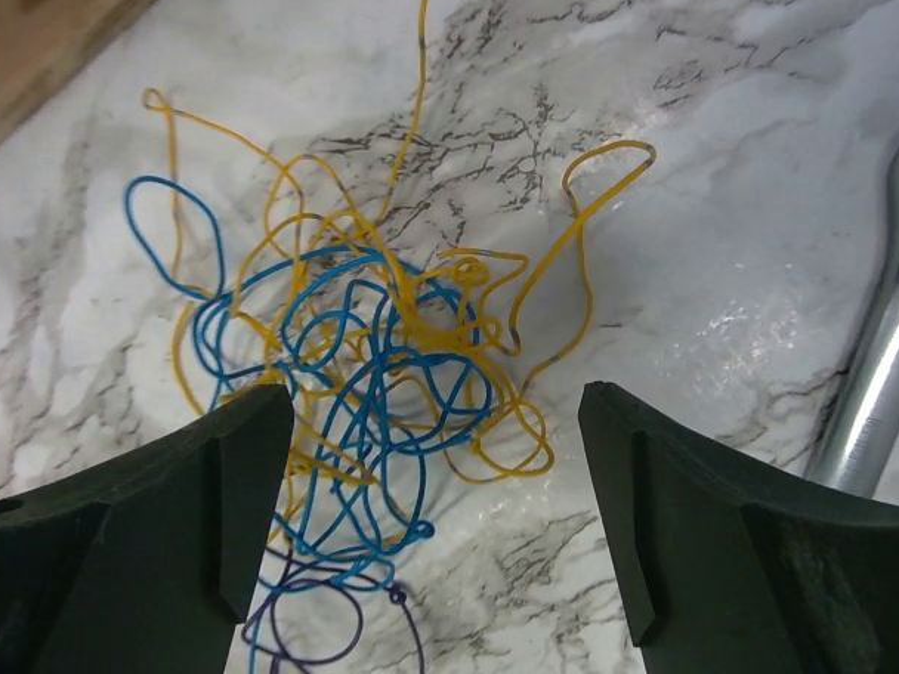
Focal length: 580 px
**Question:** If you covered the half of the photo that does show the part of the wooden board at (51, 16), which half would stay visible, left or right?
Options: right | left
**Answer:** right

**Question:** If the gripper's lateral error is its position minus the small silver wrench at (889, 359)'s, with rightward positive in the camera view, is that error positive or negative?
Options: negative | positive
**Answer:** negative

**Question:** If someone crossed the small silver wrench at (889, 359) over to the gripper's opposite side, would it move right or left as seen by the camera?
Options: left | right
**Answer:** left

